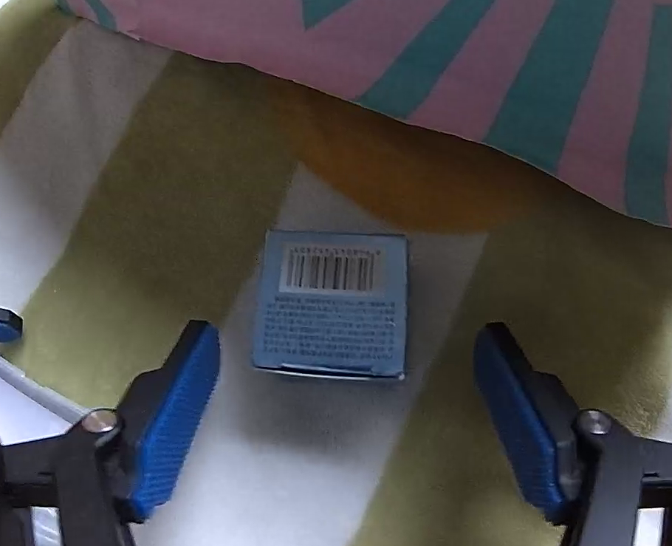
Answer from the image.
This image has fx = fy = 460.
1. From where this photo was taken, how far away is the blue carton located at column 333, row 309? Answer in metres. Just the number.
0.110
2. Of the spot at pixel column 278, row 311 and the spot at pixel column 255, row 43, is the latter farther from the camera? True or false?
true
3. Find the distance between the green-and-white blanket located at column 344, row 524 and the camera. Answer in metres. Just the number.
0.114
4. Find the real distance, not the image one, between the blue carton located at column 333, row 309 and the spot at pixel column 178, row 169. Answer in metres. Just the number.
0.081
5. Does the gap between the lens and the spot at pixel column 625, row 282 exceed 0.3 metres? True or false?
false
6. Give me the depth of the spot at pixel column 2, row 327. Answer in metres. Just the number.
0.125
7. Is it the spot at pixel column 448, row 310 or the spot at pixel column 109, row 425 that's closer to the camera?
spot at pixel column 109, row 425
